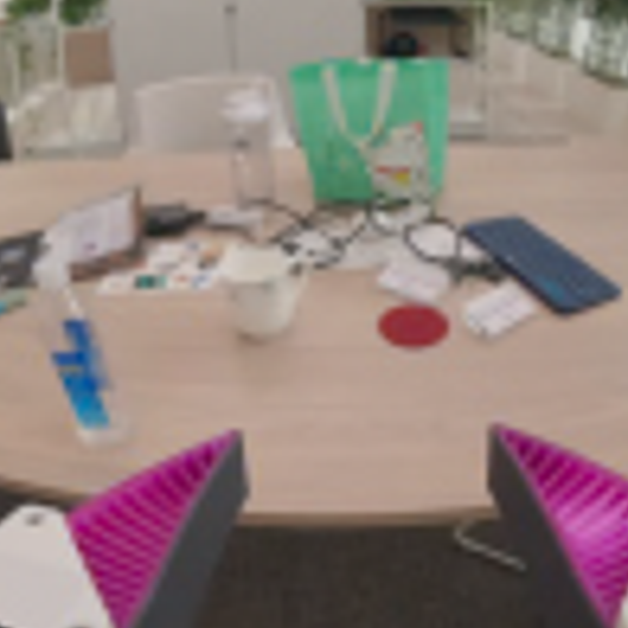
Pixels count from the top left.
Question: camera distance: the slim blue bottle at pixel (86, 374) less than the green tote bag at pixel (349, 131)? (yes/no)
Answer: yes

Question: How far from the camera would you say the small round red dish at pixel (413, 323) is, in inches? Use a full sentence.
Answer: The depth of the small round red dish at pixel (413, 323) is 28.5 inches.

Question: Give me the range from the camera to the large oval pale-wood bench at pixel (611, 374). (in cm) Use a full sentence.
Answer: The estimated depth of the large oval pale-wood bench at pixel (611, 374) from the camera is 60.1 centimetres.

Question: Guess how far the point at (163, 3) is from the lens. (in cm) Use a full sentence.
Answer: The point at (163, 3) is at a depth of 282.8 centimetres.

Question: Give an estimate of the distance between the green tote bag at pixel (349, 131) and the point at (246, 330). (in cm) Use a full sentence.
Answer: Taking depth into account, the green tote bag at pixel (349, 131) and the point at (246, 330) are 44.6 centimetres apart.

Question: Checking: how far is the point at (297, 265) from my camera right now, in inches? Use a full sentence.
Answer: The range from the camera to the point at (297, 265) is 33.6 inches.

